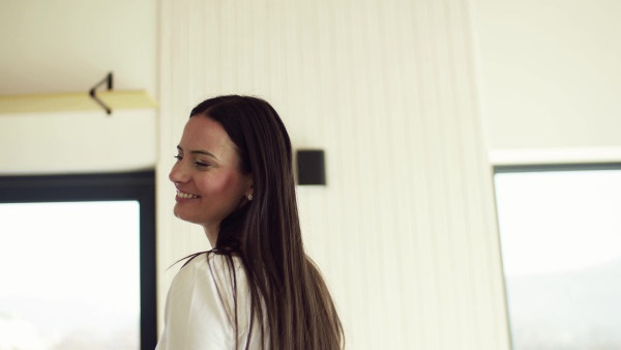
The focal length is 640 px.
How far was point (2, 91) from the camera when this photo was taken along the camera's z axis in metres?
2.67

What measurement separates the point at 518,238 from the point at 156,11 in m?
1.90

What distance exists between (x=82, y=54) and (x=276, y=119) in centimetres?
182

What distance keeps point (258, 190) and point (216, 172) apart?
0.31ft

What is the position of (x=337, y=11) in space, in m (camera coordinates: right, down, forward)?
(0.12, -0.71, 2.77)

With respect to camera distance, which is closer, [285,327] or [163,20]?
[285,327]

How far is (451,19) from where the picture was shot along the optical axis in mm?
2766

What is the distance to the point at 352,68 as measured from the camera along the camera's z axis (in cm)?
272

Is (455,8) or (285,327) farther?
(455,8)

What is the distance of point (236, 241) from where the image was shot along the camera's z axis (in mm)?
1062

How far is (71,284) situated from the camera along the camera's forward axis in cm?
276

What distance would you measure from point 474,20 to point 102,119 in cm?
166

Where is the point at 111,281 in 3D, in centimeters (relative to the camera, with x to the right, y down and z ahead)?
(-86, 46, 275)

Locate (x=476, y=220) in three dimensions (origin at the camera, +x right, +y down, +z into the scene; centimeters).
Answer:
(69, 19, 262)

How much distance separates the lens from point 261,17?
2758 millimetres

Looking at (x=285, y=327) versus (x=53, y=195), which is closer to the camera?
(x=285, y=327)

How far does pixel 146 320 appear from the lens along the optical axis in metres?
2.69

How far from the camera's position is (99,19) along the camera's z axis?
2.74 m

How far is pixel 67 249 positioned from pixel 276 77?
1183 mm

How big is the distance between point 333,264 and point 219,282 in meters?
1.65

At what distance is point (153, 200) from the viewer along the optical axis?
2785 mm
